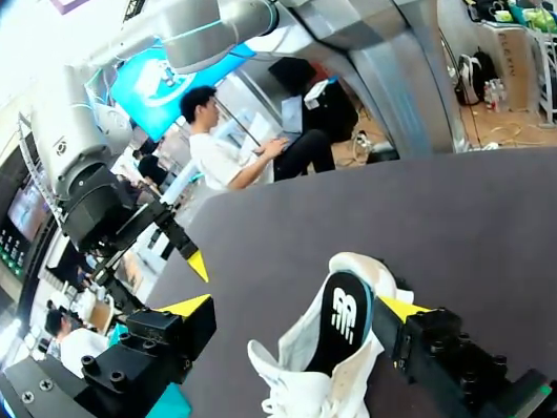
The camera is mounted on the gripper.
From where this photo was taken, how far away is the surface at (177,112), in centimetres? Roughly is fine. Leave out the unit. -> 134
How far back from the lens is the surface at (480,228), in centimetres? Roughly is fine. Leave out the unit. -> 21
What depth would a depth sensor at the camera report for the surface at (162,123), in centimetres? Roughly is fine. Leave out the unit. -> 132
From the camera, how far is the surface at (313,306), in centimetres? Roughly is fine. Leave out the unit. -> 23
